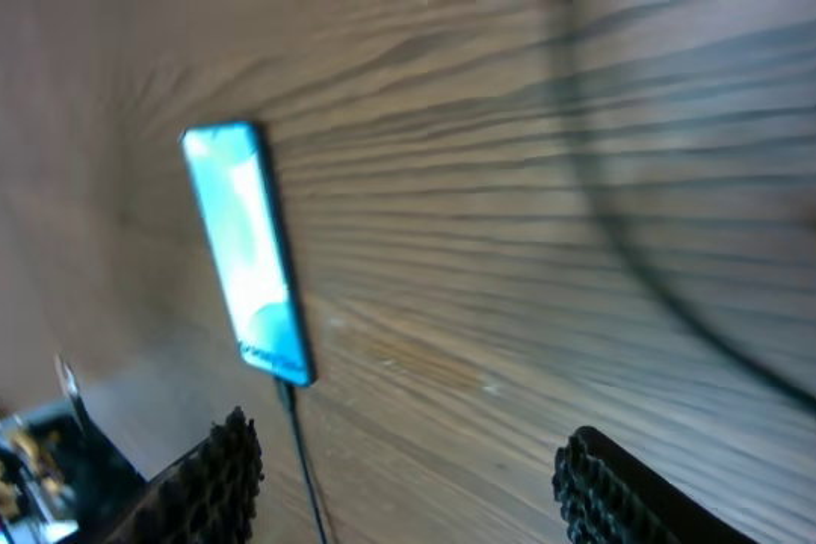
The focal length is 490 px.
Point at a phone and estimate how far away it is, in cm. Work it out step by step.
Location: (224, 148)
Endpoints: (218, 124), (285, 380)
Apparent size = √((285 − 218)² + (380 − 124)²) = 265 px
True size ≈ 15.7 cm
Depth = focal length × true size ÷ apparent size = 490 × 15.7 ÷ 265 = 29.0 cm
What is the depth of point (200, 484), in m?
0.07
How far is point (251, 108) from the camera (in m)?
0.26
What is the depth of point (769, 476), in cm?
14.6
